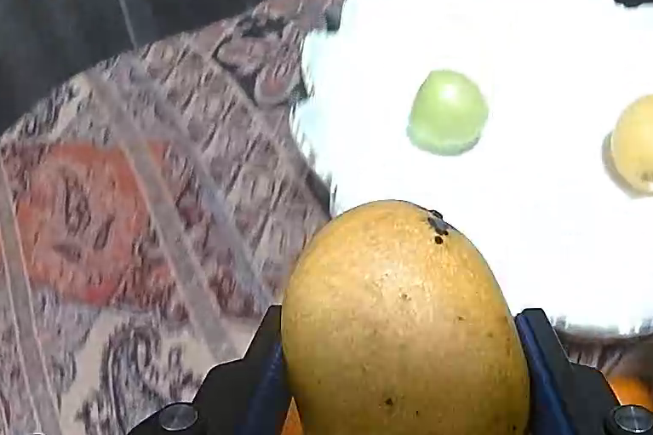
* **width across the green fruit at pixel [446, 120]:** 42 mm
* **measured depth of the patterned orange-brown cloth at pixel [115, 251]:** 265 mm
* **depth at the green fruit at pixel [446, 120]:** 293 mm
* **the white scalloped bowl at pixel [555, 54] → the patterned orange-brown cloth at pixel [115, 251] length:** 318 mm
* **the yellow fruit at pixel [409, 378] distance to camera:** 86 mm
